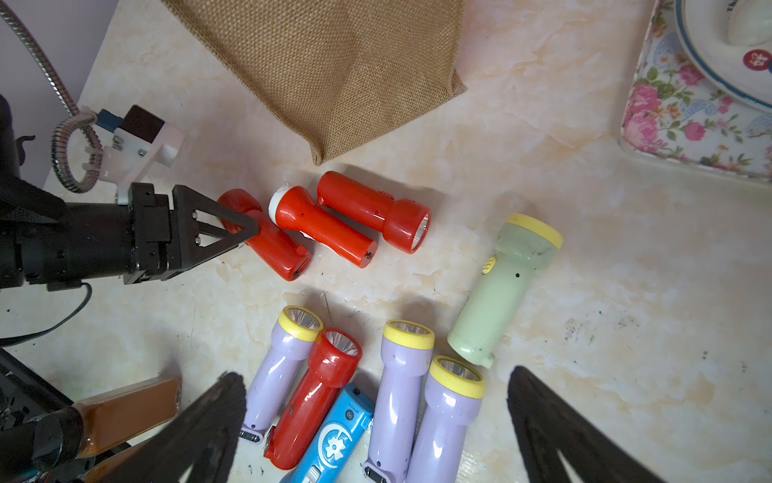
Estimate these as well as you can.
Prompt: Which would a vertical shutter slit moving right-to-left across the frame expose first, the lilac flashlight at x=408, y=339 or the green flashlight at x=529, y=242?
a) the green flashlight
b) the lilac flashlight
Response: a

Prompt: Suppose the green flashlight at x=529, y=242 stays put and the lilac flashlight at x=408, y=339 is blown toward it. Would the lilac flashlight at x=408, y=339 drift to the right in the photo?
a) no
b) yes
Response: b

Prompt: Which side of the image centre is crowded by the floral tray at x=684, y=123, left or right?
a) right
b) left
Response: a

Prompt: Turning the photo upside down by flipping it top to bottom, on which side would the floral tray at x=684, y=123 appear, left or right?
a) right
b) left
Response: a

